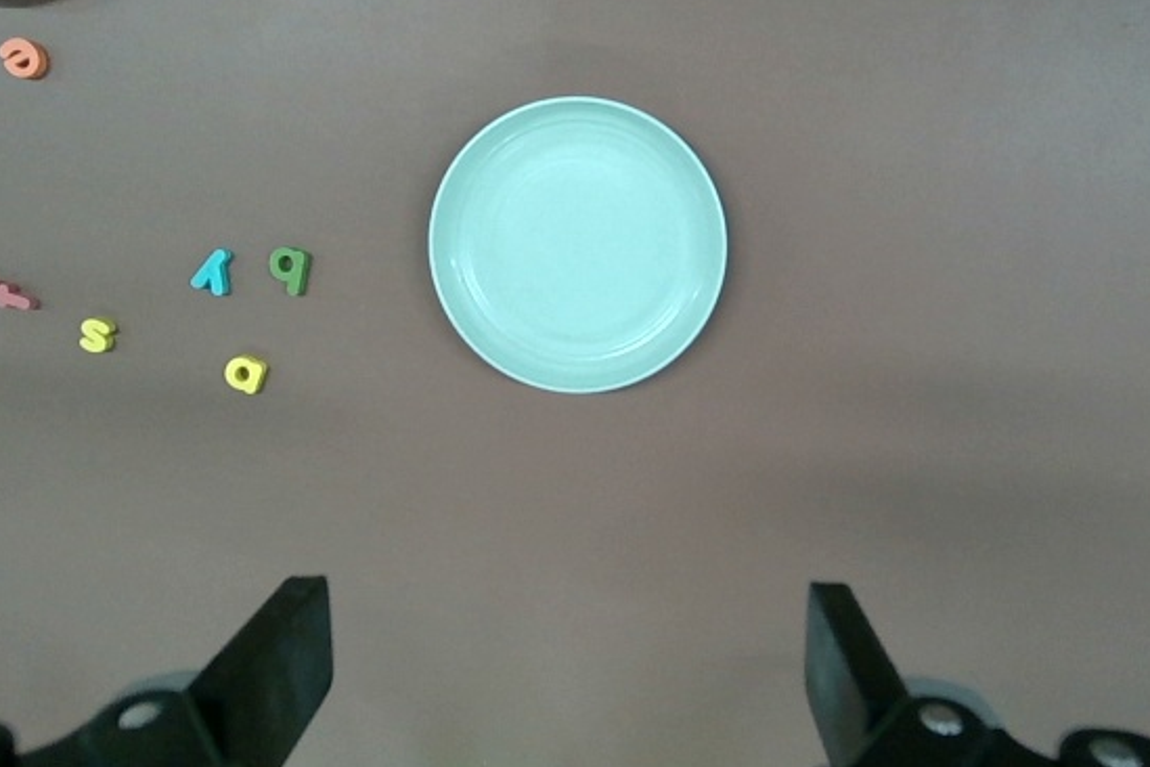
how wide would u say the blue plate is
I need it in m.
0.197 m
